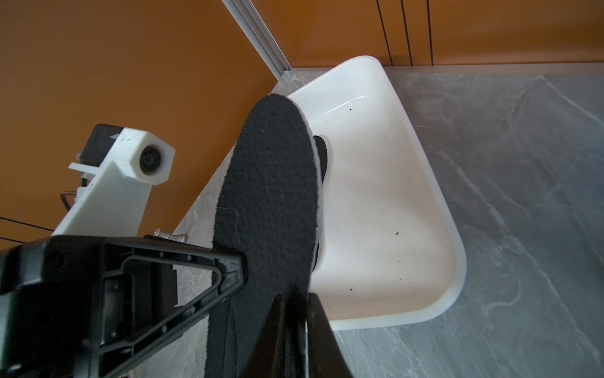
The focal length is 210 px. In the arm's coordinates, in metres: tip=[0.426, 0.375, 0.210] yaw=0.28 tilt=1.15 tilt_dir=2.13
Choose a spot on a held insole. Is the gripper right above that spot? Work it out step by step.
Held insole: pixel (267, 196)
Spot straight below the gripper: (296, 305)
Error right in the image ≈ -0.009 m
Error up in the image ≈ 0.048 m
Image right, in the arm's axes = (cos(yaw), sin(yaw)) = (cos(0.28), sin(0.28)) = (0.961, 0.276)
Image up, in the arm's axes = (-sin(yaw), cos(yaw)) = (-0.276, 0.961)
Move = error right × image right + error up × image up = -0.009 × (0.961, 0.276) + 0.048 × (-0.276, 0.961) = (-0.022, 0.044) m
Target = tip + move = (0.426, 0.375) + (-0.022, 0.044) = (0.404, 0.419) m
Distance to move = √((-0.022)² + 0.044²) = 0.049 m
Lined up (within 0.02 m)? 0.049 ≥ 0.02, so no
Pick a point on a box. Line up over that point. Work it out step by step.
Box: pixel (376, 202)
Spot straight below the gripper: (296, 305)
Error right in the image ≈ 0.015 m
Error up in the image ≈ 0.137 m
Image right, in the arm's axes = (cos(yaw), sin(yaw)) = (cos(0.28), sin(0.28)) = (0.961, 0.276)
Image up, in the arm's axes = (-sin(yaw), cos(yaw)) = (-0.276, 0.961)
Move = error right × image right + error up × image up = 0.015 × (0.961, 0.276) + 0.137 × (-0.276, 0.961) = (-0.023, 0.136) m
Target = tip + move = (0.426, 0.375) + (-0.023, 0.136) = (0.403, 0.511) m
Distance to move = √((-0.023)² + 0.136²) = 0.138 m
Lined up to begin with (within 0.02 m)? 0.138 ≥ 0.02, so no
